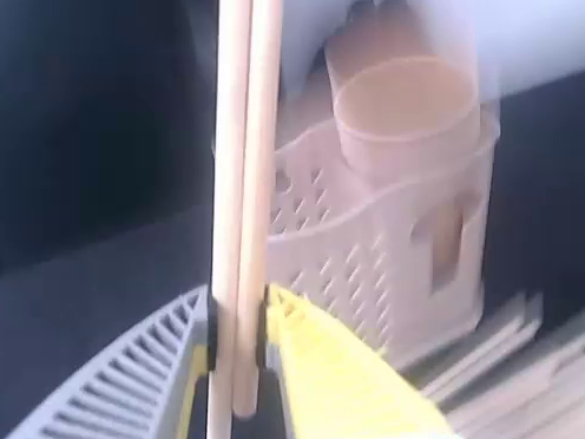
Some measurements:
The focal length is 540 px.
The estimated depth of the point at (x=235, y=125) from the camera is 4 inches.
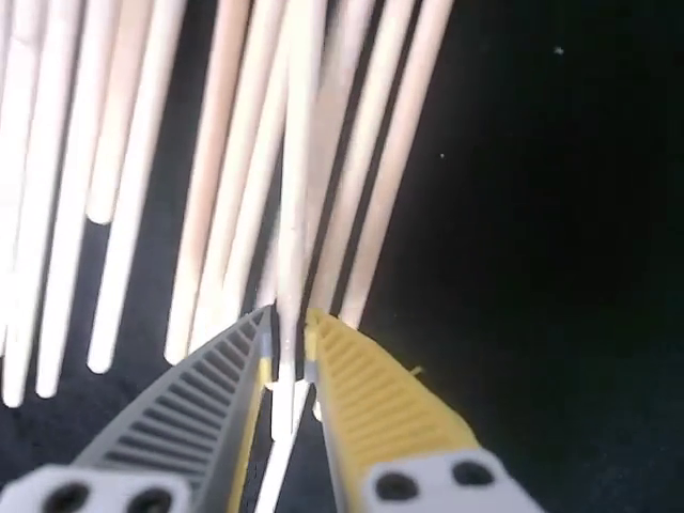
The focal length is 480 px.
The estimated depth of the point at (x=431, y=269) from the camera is 5 inches.
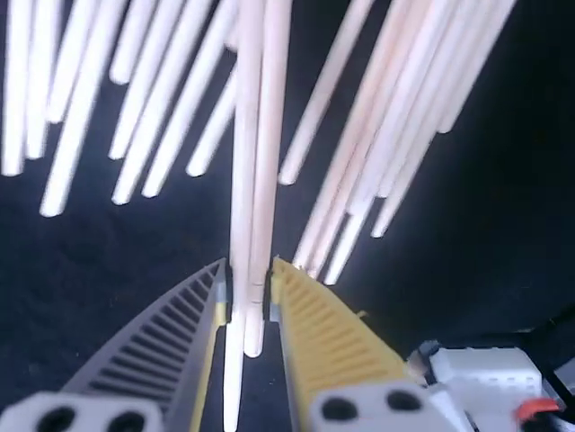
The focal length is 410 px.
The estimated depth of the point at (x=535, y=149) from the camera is 6 inches.
